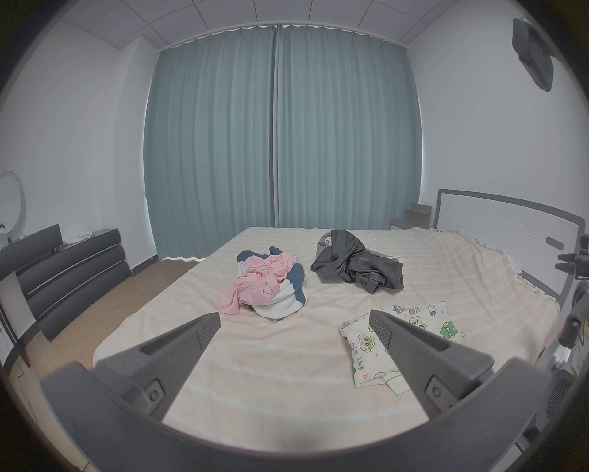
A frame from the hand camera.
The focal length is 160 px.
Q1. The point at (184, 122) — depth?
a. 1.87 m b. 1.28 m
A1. b.

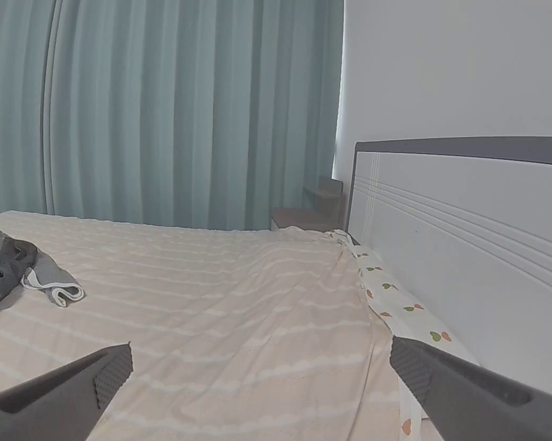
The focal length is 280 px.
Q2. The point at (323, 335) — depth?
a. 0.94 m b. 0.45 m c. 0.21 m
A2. b.

